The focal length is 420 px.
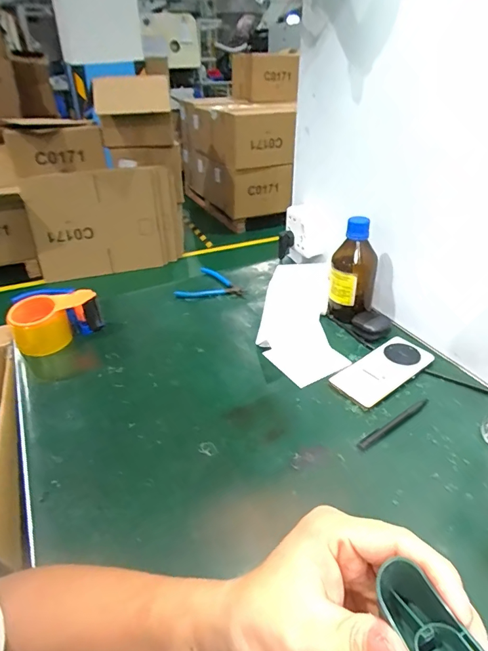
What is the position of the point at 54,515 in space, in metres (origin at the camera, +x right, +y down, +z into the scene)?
(-0.209, 0.209, 0.461)

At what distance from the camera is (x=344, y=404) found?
596mm

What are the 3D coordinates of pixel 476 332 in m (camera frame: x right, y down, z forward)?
(0.359, 0.011, 0.645)

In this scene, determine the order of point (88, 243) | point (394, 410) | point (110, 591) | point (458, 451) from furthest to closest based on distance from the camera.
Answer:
point (88, 243)
point (394, 410)
point (458, 451)
point (110, 591)

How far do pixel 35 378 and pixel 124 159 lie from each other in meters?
2.178

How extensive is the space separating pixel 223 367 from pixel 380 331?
274 mm

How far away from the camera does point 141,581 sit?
0.908 feet

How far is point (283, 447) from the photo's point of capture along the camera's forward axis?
532 mm

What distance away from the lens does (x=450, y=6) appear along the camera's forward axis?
56.2 centimetres

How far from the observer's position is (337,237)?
0.864 m

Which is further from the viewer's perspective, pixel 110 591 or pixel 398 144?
pixel 398 144

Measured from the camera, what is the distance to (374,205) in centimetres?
76.6

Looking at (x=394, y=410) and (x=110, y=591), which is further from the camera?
(x=394, y=410)

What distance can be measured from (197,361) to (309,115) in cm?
53.4

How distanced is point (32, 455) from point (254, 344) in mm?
371

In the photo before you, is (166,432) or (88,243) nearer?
(166,432)

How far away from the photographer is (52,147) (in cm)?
217.2

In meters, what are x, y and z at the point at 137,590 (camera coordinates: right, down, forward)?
(-0.068, 0.170, 0.269)

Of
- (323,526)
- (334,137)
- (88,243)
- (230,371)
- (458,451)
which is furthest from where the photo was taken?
(88,243)

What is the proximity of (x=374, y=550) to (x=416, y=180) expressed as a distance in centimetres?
65.4

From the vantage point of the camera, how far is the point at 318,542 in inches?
8.35

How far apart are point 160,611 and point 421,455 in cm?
38.0

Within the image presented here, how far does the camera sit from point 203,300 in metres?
0.864
